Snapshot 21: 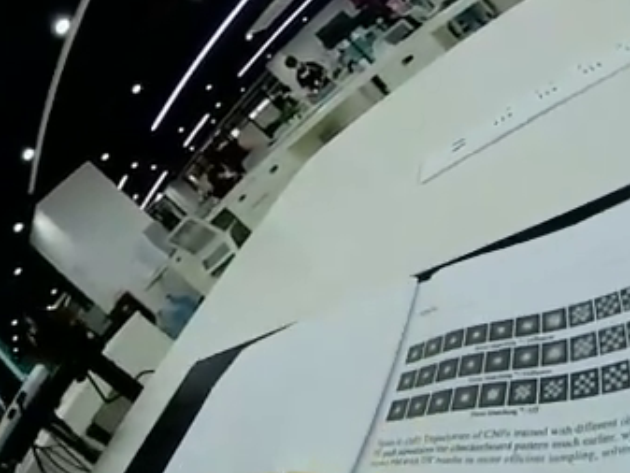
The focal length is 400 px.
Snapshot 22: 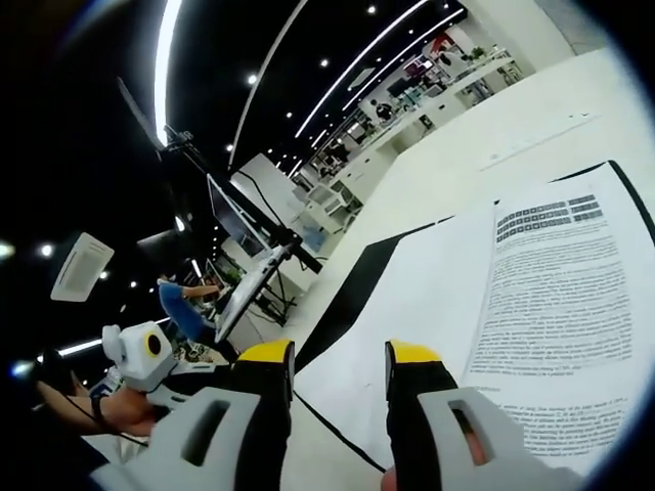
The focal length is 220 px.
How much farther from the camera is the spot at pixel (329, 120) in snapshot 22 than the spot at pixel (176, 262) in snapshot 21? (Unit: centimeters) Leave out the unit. 175.2
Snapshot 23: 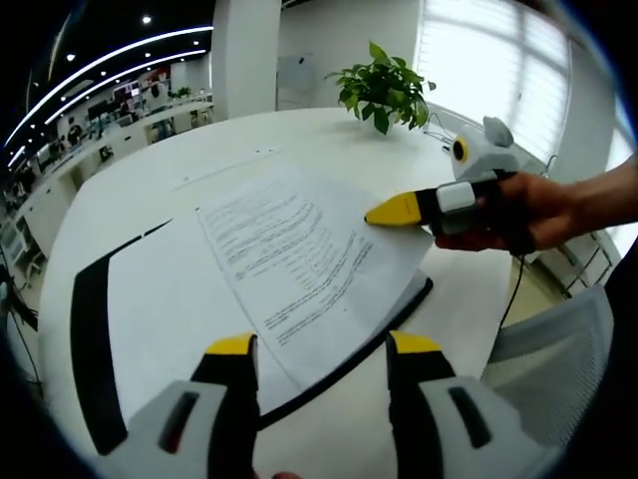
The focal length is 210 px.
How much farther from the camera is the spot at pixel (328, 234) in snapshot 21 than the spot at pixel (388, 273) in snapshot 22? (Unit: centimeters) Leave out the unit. 7.5
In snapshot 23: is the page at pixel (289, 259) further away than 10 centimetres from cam Yep.
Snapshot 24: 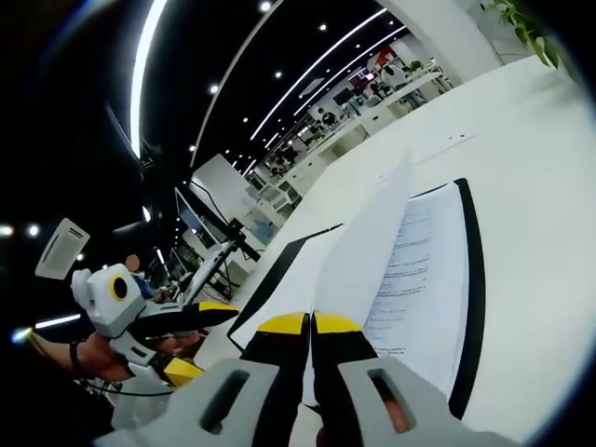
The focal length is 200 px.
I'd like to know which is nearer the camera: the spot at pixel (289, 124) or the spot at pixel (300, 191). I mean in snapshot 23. spot at pixel (300, 191)
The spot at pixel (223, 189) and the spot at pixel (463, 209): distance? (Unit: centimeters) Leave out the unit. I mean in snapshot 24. 479.0
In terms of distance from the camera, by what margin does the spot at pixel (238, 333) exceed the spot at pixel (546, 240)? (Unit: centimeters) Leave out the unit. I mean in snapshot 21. 22.8
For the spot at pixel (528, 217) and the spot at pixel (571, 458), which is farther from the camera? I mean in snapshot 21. spot at pixel (528, 217)
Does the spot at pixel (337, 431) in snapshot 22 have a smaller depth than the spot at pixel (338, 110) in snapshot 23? Yep.
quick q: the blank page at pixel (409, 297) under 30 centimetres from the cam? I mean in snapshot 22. Yep.
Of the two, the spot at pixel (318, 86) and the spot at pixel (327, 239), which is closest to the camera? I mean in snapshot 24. spot at pixel (327, 239)
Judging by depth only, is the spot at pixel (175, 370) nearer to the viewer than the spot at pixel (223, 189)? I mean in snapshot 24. Yep.
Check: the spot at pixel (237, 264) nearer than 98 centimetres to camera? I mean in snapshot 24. Nope.
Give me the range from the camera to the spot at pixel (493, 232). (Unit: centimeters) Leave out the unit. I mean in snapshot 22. 19.3
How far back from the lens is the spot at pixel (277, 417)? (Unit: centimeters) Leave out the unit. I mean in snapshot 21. 19.3
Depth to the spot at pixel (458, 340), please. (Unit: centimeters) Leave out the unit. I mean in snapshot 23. 17.8
